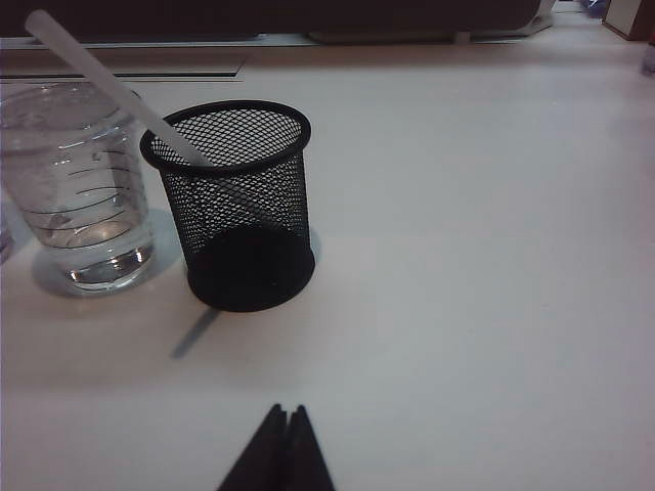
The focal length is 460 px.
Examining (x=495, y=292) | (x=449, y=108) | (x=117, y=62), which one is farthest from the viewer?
(x=117, y=62)

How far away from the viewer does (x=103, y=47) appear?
2.385ft

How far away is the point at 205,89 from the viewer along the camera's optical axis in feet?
1.900

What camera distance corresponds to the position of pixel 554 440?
216 millimetres

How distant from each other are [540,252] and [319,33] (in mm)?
539

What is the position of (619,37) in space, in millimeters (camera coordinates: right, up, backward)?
(459, 332, -746)

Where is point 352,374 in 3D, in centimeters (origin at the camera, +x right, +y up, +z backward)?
(1.0, -6.9, -24.5)

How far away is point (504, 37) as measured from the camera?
0.745 metres

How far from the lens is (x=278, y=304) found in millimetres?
286

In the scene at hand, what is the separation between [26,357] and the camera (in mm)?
257

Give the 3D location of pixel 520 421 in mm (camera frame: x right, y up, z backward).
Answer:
(89, -85, -223)

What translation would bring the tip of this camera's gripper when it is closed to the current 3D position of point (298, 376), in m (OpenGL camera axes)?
(-0.009, -0.033, -0.149)

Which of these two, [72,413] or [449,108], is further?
[449,108]

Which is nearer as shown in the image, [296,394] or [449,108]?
[296,394]

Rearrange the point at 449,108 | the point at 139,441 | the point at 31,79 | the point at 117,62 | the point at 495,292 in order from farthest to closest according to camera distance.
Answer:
1. the point at 117,62
2. the point at 31,79
3. the point at 449,108
4. the point at 495,292
5. the point at 139,441

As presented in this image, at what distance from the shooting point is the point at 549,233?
0.339 meters

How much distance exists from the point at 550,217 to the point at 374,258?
0.475ft

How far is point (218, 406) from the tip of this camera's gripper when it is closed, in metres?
0.151

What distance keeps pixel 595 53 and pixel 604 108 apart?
21.9 centimetres

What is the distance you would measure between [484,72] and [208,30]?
41.5 centimetres

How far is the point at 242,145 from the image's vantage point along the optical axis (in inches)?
11.27

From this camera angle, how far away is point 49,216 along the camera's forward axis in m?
0.257

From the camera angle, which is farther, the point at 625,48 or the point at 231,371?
the point at 625,48

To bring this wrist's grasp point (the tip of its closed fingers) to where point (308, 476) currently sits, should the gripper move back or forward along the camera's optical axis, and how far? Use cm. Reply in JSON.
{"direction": "back", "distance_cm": 1.8}

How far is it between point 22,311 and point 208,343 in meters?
0.122

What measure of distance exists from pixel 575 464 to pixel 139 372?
216 millimetres

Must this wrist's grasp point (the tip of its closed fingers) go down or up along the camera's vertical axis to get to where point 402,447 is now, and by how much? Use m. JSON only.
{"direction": "down", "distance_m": 0.056}
